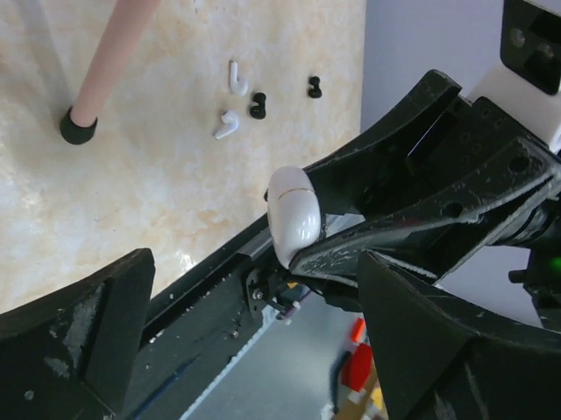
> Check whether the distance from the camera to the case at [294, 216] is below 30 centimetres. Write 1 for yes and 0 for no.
1
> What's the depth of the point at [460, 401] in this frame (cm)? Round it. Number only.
7
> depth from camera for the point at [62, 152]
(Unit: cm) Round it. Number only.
23
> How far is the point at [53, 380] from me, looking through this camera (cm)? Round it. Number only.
7
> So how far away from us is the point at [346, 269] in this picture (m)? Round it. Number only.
0.20
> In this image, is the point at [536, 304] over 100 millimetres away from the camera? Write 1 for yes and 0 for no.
1
